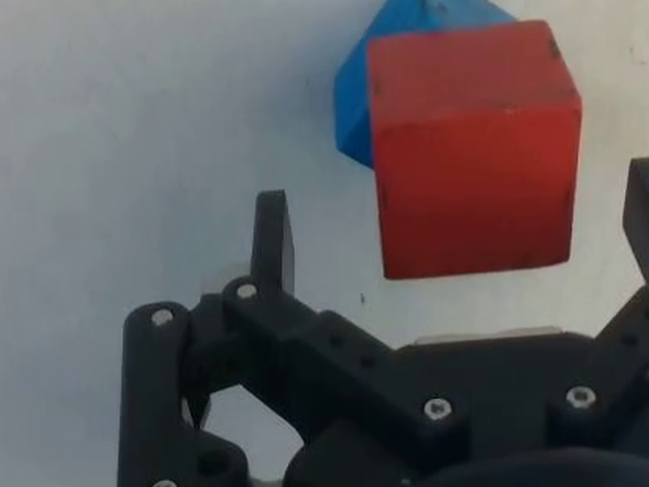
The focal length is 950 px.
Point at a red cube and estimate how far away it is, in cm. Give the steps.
Location: (471, 148)
Endpoints: (467, 30), (491, 272)
Span in the image = √((491 - 467)² + (272 - 30)²) = 243 px
True span ≈ 6.3 cm
Distance = focal length · true span / span in the image = 950 · 6.3 / 243 = 24.6 cm
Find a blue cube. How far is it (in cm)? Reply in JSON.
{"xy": [389, 16], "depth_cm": 29.5}
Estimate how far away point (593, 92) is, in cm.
32.9
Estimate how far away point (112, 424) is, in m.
0.436
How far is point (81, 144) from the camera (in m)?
0.341
